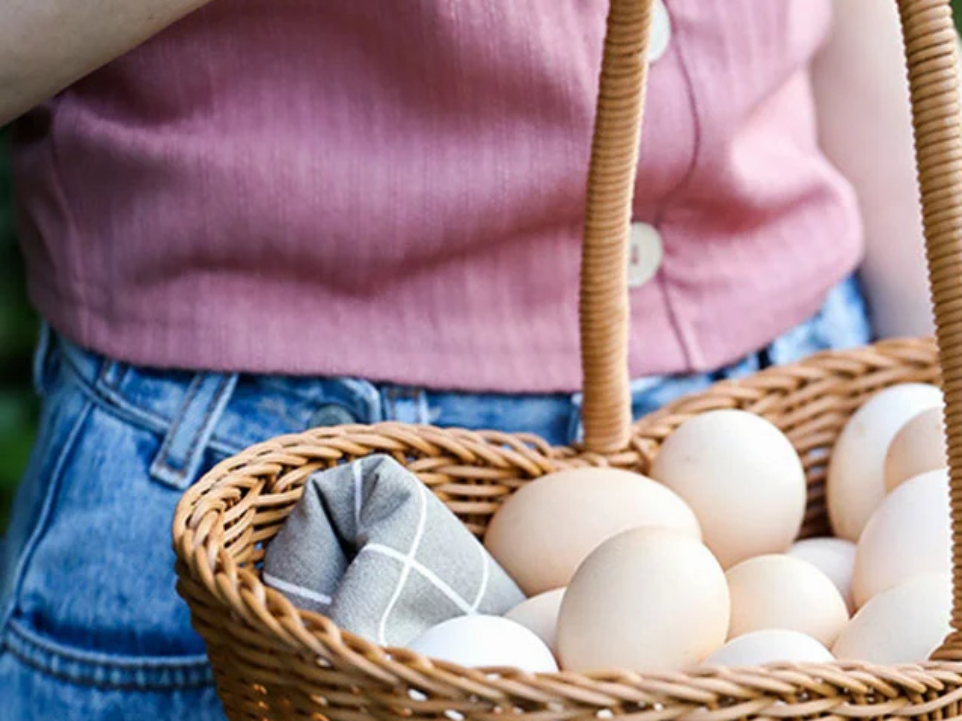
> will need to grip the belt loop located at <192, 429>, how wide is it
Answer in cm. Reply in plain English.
Looks like 1.2 centimeters.
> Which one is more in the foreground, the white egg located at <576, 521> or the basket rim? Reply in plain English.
The basket rim.
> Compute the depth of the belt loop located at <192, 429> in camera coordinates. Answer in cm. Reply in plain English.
Depth: 94.2 centimeters.
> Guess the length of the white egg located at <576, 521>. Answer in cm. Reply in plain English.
around 5.8 centimeters
